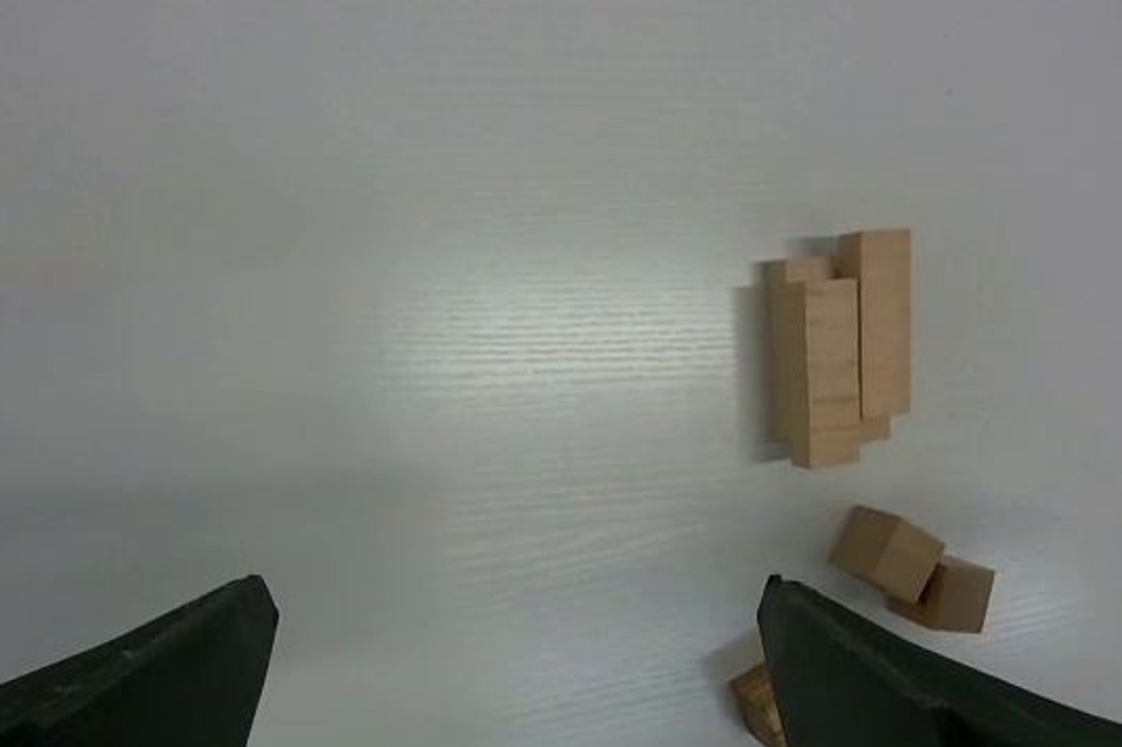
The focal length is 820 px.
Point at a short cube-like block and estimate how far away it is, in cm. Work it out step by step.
Pixel: (883, 548)
Edge pixels: (844, 531), (932, 575)
Apparent size = sqrt((932 - 844)^2 + (575 - 531)^2) = 98 px
Real size ≈ 4.1 cm
Depth = focal length * real size / apparent size = 820 * 4.1 / 98 = 34.3 cm
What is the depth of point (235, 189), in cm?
27.8
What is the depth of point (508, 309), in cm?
31.2
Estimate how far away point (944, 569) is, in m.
0.36
